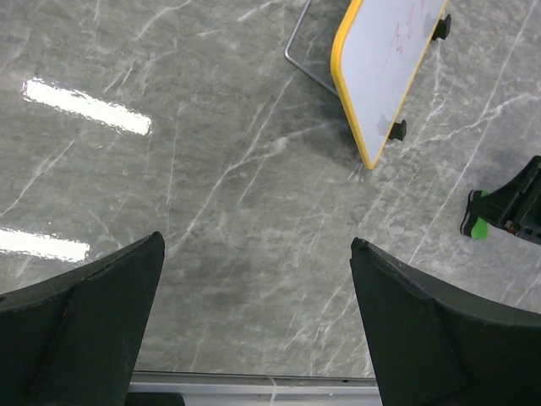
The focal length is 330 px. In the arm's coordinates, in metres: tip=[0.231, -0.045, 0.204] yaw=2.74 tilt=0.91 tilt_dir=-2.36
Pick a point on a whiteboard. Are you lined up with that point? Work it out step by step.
Whiteboard: at (384, 37)
Going straight down, the gripper lands at: (178, 210)
Error right in the image ≈ 0.146 m
Error up in the image ≈ 0.149 m
Image right, in the arm's axes = (cos(yaw), sin(yaw)) = (cos(2.74), sin(2.74)) = (-0.920, 0.391)
Image up, in the arm's axes = (-sin(yaw), cos(yaw)) = (-0.391, -0.920)
Move = error right × image right + error up × image up = 0.146 × (-0.920, 0.391) + 0.149 × (-0.391, -0.920) = (-0.193, -0.080) m
Goal = tip + move = (0.231, -0.045) + (-0.193, -0.080) = (0.038, -0.125) m
Distance to move = √((-0.193)² + (-0.080)²) = 0.209 m
Lined up (within 0.02 m)? 0.209 ≥ 0.02, so no
